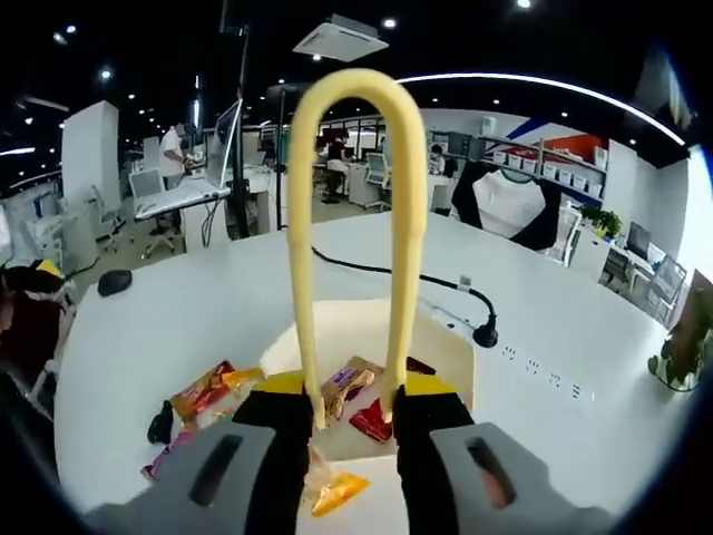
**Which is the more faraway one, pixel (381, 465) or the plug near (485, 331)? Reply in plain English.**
In this photo, of pixel (381, 465) and the plug near (485, 331), the more distant one is the plug near (485, 331).

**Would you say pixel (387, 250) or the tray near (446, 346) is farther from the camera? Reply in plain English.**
Checking pixel (387, 250) against the tray near (446, 346), the farther from the camera turns out to be pixel (387, 250).

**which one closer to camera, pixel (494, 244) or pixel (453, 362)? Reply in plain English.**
Out of pixel (494, 244) and pixel (453, 362), closest to the camera is pixel (453, 362).

